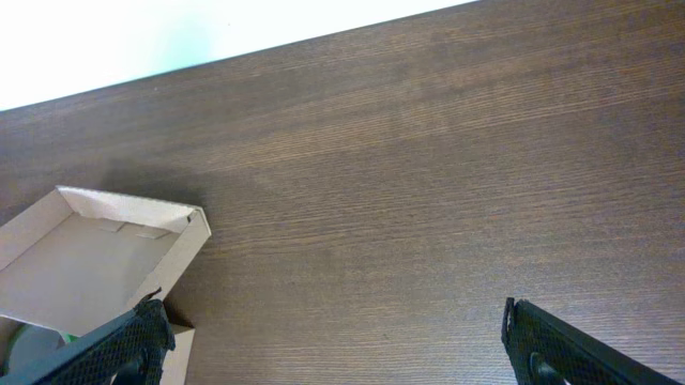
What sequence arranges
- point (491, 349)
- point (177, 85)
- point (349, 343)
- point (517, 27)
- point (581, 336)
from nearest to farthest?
point (581, 336) < point (491, 349) < point (349, 343) < point (517, 27) < point (177, 85)

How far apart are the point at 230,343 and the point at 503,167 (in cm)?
33.9

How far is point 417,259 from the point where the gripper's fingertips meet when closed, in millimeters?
266

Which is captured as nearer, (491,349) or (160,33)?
(491,349)

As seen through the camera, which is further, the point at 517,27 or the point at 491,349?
the point at 517,27

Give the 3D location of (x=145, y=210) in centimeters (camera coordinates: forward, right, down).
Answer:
(38.5, -21.7, 2.1)

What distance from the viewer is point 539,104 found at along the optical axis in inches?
13.77

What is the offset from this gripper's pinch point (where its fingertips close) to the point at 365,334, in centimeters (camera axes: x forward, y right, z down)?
(24.8, 2.6, 10.7)

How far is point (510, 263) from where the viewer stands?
12.90 inches

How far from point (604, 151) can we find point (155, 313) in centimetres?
39.1

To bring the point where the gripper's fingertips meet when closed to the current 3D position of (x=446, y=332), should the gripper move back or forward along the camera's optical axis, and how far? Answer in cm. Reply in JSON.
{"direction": "forward", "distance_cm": 23.3}

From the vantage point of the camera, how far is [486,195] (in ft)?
1.129

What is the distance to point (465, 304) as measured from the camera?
32.9 centimetres

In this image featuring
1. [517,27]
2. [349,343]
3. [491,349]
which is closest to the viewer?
[491,349]

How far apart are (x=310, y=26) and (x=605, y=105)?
0.320 m

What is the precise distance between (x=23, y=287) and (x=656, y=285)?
593 millimetres

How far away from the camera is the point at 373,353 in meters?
0.338

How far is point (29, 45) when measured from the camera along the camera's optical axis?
0.387 m

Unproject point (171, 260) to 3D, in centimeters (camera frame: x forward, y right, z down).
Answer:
(33.6, -16.3, 6.7)

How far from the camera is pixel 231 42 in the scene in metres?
0.417

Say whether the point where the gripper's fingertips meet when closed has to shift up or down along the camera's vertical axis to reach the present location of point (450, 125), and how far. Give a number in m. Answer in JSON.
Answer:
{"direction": "up", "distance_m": 0.104}

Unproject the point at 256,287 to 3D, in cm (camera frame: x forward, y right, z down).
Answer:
(37.7, -9.0, 10.4)

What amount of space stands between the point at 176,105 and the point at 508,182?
0.408 meters

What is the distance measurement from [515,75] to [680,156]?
0.532 ft

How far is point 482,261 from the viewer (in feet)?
1.093

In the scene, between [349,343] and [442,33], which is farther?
[442,33]

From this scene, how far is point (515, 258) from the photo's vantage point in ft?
1.074
